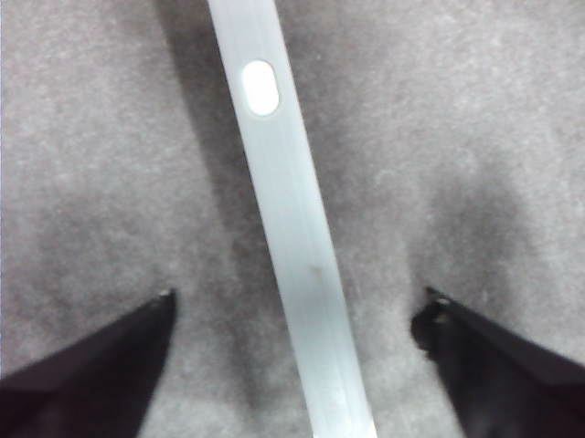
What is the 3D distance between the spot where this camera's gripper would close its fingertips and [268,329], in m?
0.01

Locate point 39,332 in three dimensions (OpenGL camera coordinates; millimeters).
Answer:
(-85, -37, -137)

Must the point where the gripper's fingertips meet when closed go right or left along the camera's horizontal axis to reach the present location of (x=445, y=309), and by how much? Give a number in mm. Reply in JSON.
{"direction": "right", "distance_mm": 40}

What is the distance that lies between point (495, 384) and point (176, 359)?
0.10 metres

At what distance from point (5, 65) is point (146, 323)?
10.7cm

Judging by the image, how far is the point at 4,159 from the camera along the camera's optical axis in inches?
5.54

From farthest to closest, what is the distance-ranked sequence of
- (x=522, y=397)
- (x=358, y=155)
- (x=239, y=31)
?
(x=358, y=155), (x=239, y=31), (x=522, y=397)

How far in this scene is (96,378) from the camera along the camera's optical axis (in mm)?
89

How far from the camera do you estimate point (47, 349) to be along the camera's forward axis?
0.14m

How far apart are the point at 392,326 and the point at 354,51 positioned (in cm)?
9.6

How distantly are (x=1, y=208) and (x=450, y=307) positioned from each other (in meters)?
0.15

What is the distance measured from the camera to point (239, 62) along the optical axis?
12.3 cm

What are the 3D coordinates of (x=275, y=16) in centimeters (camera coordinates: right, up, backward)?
(-0.7, 6.1, -12.4)

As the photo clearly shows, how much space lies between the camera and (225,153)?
0.467 ft

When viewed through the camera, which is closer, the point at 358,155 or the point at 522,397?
the point at 522,397

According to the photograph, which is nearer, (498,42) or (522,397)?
(522,397)

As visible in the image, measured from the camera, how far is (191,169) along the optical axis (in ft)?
0.47

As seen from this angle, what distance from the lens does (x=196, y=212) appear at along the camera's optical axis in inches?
5.54

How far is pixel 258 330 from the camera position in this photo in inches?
5.44

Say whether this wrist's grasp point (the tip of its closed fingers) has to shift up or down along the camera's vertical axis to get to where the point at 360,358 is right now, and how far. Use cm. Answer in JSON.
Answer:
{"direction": "down", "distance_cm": 1.9}

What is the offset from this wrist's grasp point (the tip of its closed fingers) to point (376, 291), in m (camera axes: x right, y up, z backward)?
(0.026, 0.003, -0.007)

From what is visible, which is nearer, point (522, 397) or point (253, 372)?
point (522, 397)

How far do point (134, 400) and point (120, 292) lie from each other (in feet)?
0.14

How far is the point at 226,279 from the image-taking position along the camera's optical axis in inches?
5.48

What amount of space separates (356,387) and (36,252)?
4.42 inches

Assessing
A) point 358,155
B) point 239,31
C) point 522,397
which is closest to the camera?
point 522,397

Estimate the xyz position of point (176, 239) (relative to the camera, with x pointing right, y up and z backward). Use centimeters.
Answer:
(-4.1, -0.7, -14.0)
